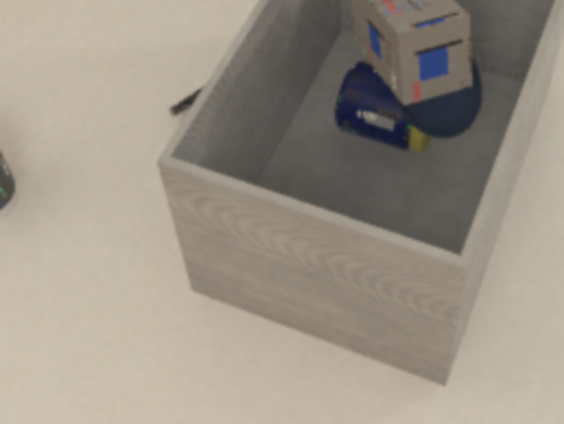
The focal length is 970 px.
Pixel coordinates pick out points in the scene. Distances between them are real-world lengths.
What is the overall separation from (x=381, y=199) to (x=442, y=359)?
209 mm

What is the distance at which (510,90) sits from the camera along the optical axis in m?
1.081

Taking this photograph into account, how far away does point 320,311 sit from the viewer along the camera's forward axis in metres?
0.889

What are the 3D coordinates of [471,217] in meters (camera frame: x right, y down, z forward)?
(0.194, 0.006, 0.996)

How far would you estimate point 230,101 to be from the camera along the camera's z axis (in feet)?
2.878

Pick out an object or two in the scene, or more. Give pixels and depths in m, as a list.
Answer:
- box (412, 33): 0.819 m

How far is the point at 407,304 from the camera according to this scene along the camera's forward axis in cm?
80.8

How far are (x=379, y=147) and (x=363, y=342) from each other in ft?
0.786

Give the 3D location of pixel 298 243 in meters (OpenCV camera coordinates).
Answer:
(0.014, 0.025, 0.802)

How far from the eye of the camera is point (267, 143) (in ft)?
3.346

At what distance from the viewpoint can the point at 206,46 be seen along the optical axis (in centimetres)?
114.6

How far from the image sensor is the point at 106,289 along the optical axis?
982 mm

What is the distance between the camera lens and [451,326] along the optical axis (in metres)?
0.807
